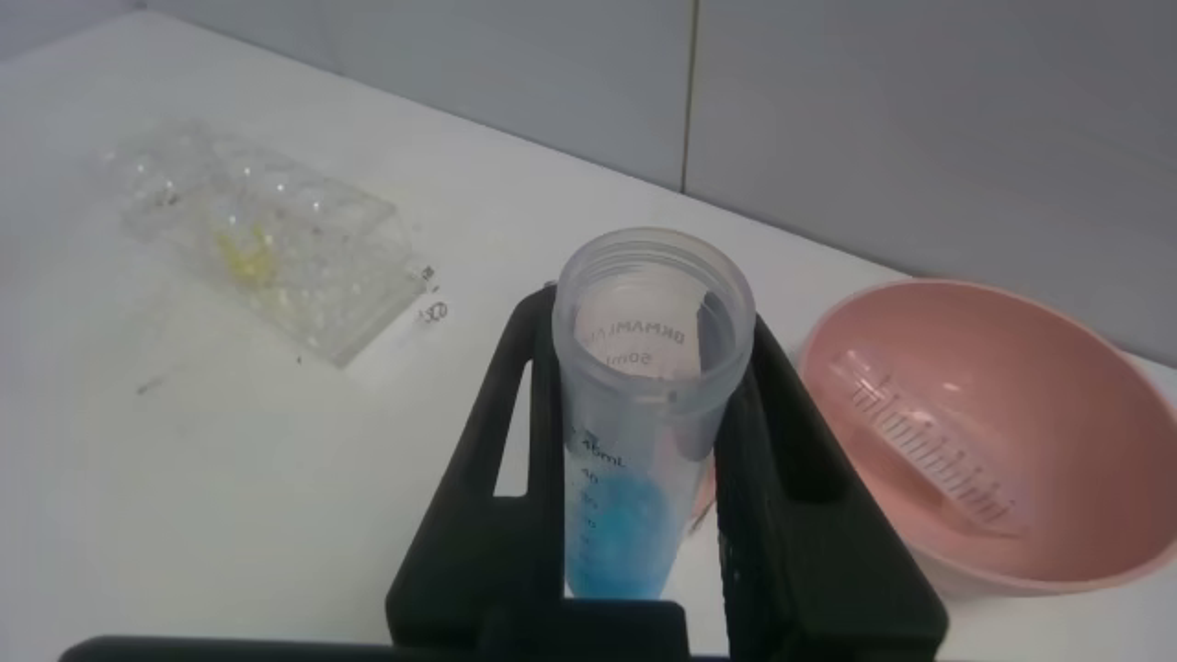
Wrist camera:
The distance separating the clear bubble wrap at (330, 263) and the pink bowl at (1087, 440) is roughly 45.2cm.
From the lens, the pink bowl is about 26.7cm away.
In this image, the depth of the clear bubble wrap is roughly 42.8cm.
